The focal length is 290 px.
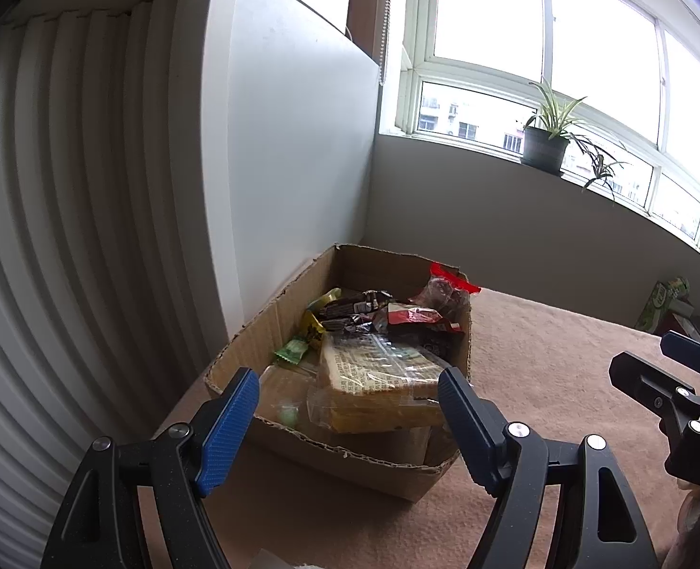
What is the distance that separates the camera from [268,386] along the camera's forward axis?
238mm

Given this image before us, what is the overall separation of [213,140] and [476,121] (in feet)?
4.968

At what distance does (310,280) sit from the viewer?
0.317 meters

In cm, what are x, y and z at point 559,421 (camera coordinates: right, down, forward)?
(21.2, 13.6, 21.7)

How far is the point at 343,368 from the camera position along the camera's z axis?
0.180 meters

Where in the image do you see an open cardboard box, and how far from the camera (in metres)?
(354, 458), 0.134 metres

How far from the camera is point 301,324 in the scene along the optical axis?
11.95 inches

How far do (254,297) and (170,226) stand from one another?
0.137 m

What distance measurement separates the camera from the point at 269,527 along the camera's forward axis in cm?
13.6

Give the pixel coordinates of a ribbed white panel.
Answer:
[68, 215]

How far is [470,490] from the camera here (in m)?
0.165

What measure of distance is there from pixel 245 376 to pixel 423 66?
1.604 m

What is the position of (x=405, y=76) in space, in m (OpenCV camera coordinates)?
(0.277, -1.048, 1.185)

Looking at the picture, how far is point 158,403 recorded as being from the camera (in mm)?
334

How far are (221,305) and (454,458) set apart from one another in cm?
23.7

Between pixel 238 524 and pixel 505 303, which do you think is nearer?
pixel 238 524

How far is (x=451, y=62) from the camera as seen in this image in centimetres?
110.8

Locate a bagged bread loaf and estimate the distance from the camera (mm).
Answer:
(378, 382), 163 mm

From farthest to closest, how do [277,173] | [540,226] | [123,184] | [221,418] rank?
[540,226], [277,173], [123,184], [221,418]

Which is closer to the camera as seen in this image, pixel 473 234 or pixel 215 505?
pixel 215 505
